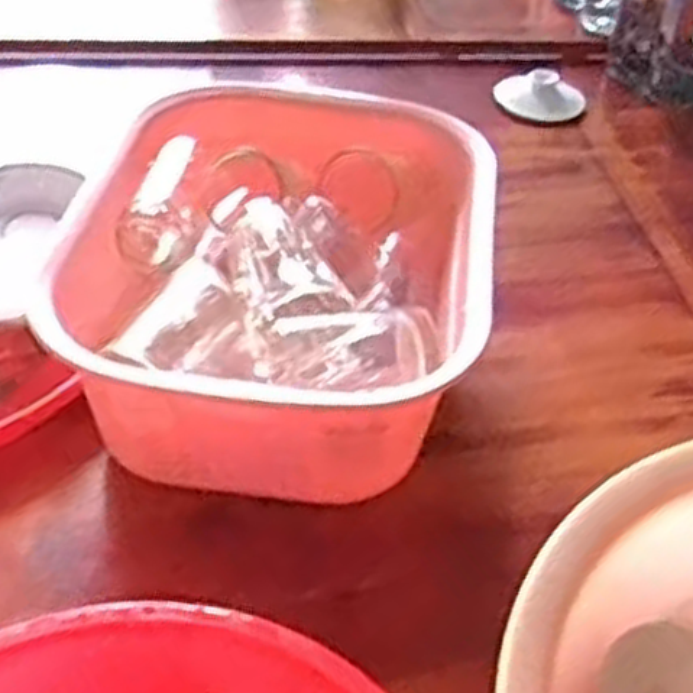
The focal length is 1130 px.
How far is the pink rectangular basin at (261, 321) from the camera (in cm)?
67.8
